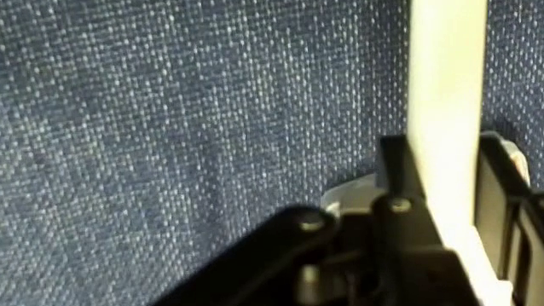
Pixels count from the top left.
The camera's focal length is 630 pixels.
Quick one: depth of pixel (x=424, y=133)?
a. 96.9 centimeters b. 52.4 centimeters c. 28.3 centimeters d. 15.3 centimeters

d

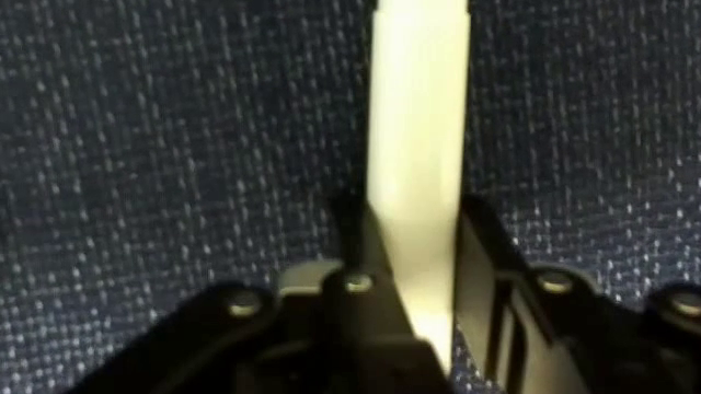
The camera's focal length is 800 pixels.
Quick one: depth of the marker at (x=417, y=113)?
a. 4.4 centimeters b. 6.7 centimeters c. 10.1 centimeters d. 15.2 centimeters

d

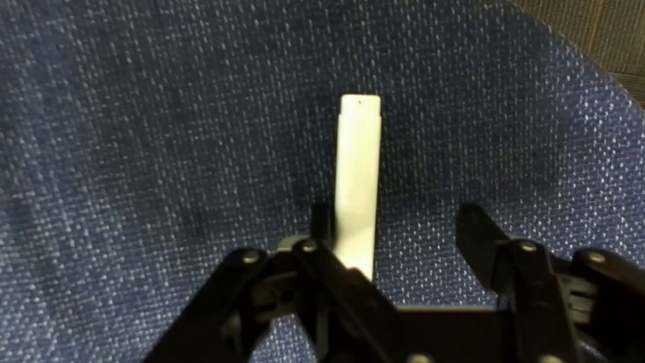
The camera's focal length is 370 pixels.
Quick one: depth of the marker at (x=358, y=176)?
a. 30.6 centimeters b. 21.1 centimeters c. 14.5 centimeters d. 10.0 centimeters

c

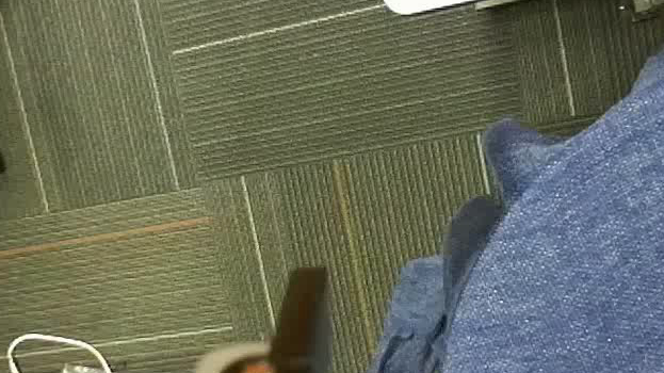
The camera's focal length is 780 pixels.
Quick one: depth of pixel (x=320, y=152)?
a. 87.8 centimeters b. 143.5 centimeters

b

